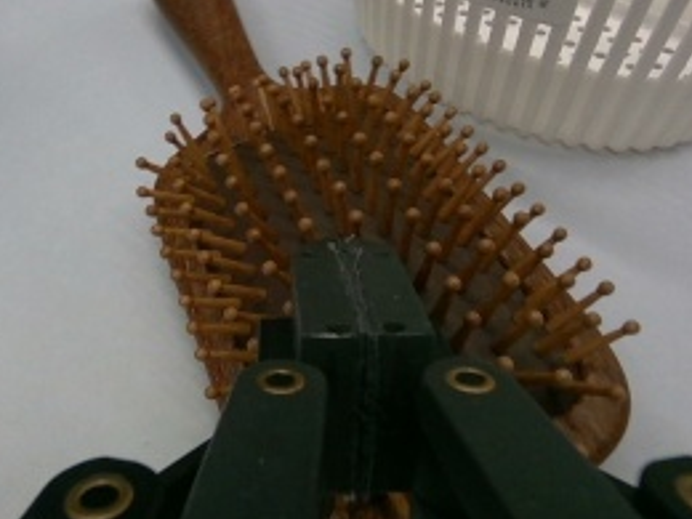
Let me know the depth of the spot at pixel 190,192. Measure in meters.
approximately 0.151 meters
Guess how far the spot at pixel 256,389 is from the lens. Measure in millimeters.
approximately 69 millimeters
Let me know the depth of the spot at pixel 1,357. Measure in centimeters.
approximately 14.2 centimeters
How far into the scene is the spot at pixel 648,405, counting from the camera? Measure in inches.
approximately 5.7 inches
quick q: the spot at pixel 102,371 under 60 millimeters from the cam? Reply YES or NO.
NO
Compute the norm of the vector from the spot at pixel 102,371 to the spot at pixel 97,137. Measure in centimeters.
approximately 9.1 centimeters
